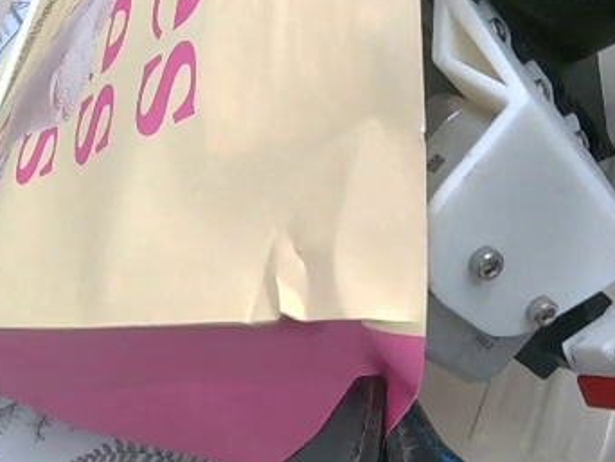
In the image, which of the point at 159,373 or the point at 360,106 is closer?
the point at 360,106

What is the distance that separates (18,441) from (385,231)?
29.0 cm

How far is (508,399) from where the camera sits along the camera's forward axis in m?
0.323

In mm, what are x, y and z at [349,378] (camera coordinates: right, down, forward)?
(8, 27, 130)

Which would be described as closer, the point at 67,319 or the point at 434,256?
the point at 434,256

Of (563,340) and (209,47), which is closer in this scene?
(563,340)

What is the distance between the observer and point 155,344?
15.6 cm

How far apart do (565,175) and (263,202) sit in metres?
0.054

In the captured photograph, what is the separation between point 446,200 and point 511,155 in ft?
0.042

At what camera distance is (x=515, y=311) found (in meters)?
0.124

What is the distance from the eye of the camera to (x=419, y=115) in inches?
4.51

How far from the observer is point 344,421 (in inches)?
4.45

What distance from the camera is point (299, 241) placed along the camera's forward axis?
4.86 inches

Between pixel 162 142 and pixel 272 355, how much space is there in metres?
0.056

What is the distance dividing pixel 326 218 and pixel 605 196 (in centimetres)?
5.0

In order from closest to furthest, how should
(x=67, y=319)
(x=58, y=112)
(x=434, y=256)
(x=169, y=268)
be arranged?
(x=434, y=256), (x=169, y=268), (x=67, y=319), (x=58, y=112)

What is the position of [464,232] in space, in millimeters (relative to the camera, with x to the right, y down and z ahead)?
(26, 0, 116)

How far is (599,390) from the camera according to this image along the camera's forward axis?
4.99 inches

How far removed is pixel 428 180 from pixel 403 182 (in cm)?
1.1

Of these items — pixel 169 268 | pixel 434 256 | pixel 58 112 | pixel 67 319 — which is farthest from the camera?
pixel 58 112

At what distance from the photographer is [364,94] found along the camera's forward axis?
124 millimetres

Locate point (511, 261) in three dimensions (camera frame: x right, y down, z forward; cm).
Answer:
(3.6, 0.5, 12.1)

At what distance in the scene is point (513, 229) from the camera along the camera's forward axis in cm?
11.9
